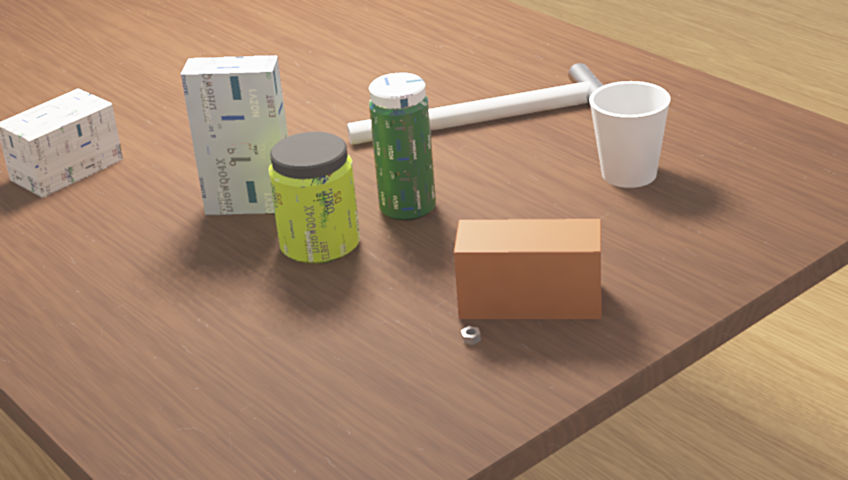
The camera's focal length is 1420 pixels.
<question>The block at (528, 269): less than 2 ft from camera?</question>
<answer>no</answer>
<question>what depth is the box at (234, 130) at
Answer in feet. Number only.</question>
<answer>4.9</answer>
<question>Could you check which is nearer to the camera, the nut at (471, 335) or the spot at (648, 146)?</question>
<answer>nut at (471, 335)</answer>
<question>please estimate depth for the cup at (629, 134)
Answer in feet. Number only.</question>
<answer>4.9</answer>
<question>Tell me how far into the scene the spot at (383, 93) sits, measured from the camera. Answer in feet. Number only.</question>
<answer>4.7</answer>
